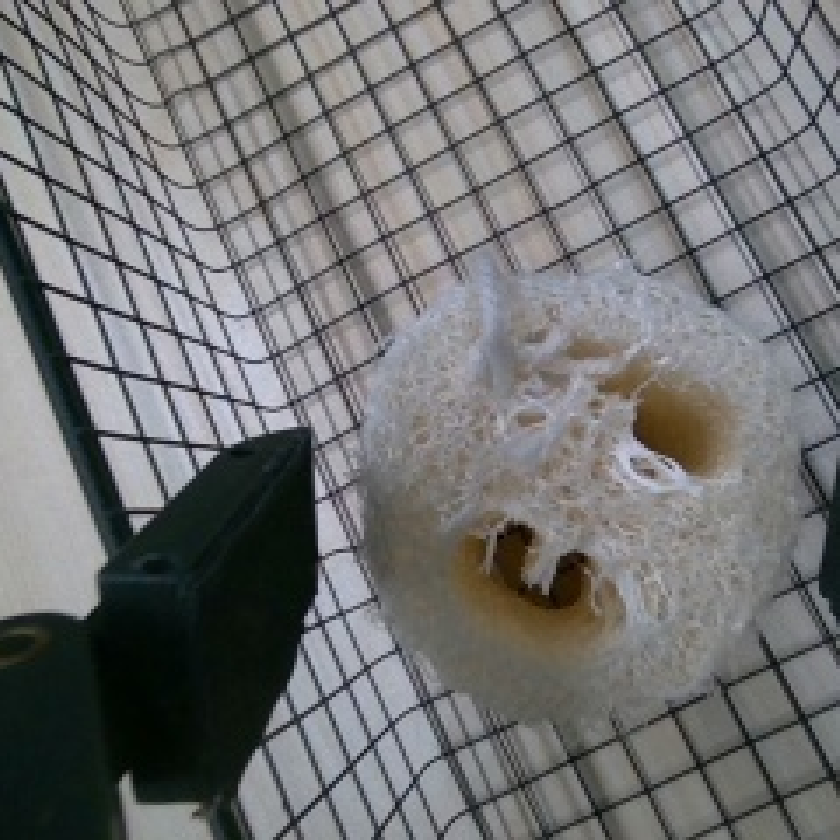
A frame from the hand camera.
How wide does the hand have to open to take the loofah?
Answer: Roughly 5.4cm.
